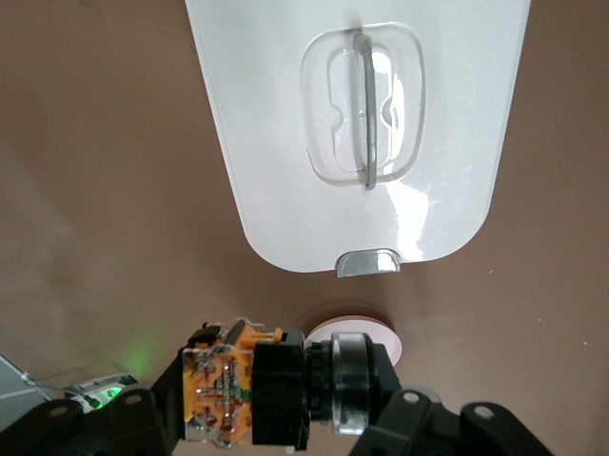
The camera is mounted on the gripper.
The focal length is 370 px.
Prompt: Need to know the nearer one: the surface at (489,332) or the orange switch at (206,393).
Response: The orange switch at (206,393)

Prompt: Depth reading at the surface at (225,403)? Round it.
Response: Approx. 12 centimetres

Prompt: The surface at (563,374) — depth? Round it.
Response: Approx. 74 centimetres

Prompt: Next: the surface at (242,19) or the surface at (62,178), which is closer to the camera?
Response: The surface at (242,19)

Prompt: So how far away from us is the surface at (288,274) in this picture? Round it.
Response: Approx. 58 centimetres

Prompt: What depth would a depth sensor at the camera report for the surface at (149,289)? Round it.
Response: Approx. 60 centimetres

